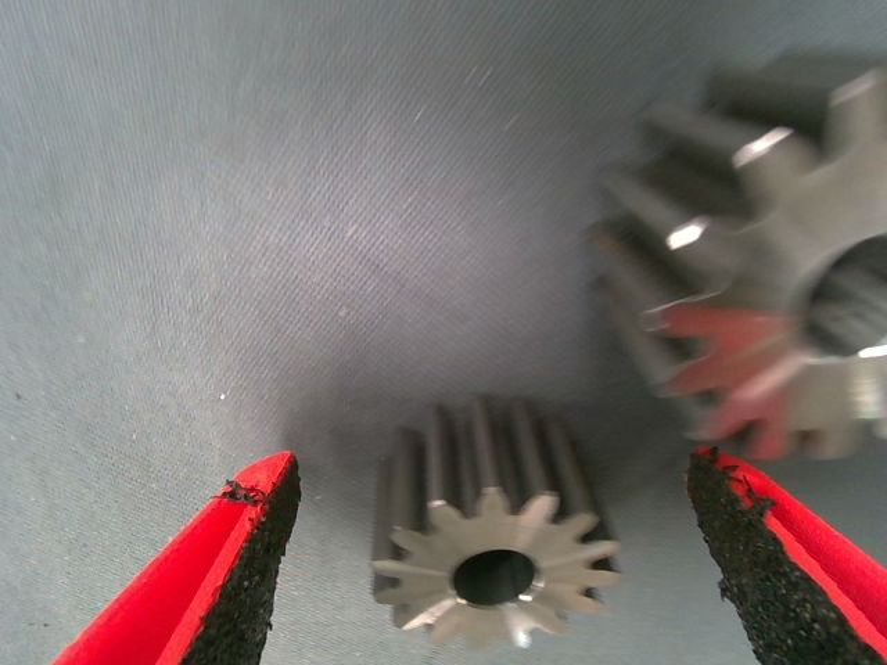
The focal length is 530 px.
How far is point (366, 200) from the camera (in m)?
0.083
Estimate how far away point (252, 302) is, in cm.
9.0
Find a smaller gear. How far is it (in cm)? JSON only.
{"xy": [492, 547], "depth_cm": 8.5}
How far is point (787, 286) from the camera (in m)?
0.061
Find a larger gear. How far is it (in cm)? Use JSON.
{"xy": [776, 277], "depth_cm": 6.1}
